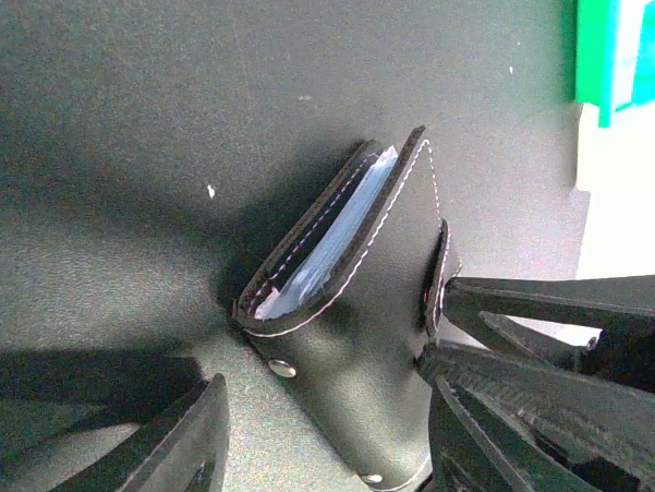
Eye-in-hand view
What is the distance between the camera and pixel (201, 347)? Depth: 9.1 centimeters.
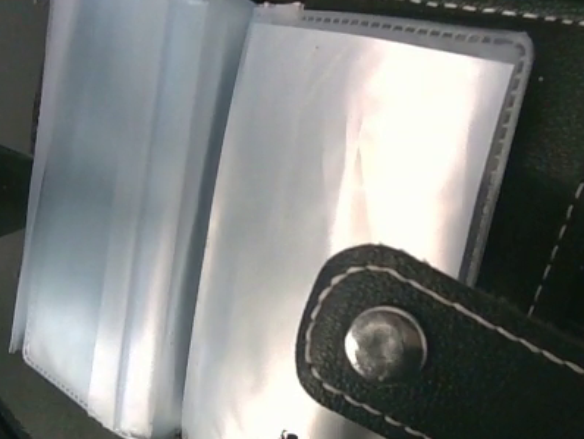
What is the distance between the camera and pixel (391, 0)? Depth: 10.1 centimeters.
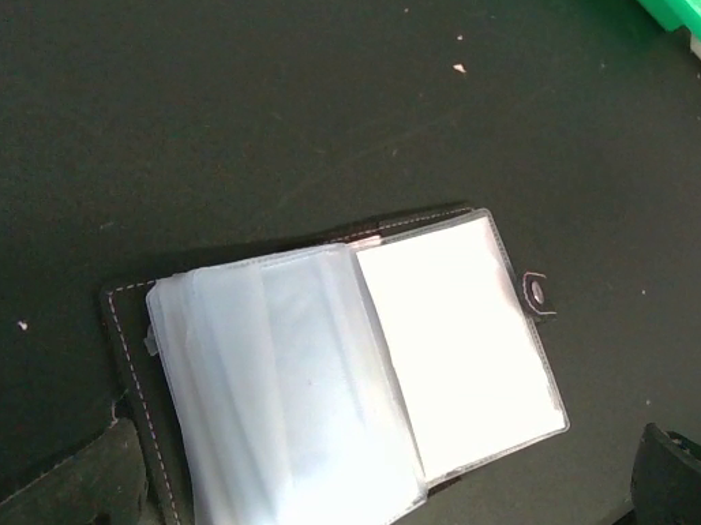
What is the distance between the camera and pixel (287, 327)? Depth: 16.9 centimeters.
